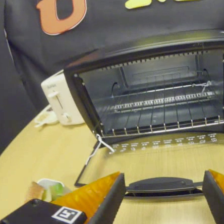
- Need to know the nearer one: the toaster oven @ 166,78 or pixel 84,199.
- Pixel 84,199.
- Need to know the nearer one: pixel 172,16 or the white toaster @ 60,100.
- The white toaster @ 60,100.
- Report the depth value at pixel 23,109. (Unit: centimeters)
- Approximately 90.6 cm.
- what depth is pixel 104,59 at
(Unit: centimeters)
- Approximately 23.1 cm.
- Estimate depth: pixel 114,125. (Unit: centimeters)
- Approximately 32.7 cm.
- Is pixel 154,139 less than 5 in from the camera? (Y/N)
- N.
